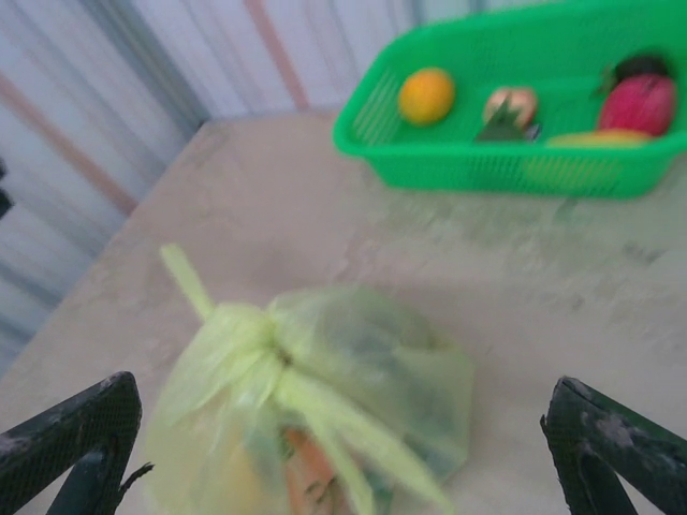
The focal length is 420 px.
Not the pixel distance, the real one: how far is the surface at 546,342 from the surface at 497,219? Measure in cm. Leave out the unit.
15.2
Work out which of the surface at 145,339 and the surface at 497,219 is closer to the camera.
surface at 497,219
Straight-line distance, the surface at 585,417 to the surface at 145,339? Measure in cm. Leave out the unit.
57.5
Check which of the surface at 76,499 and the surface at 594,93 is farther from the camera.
surface at 594,93
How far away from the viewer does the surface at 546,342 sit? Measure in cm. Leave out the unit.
36.3
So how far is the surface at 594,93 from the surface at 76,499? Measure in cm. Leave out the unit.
60.8
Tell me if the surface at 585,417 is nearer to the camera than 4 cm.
nope
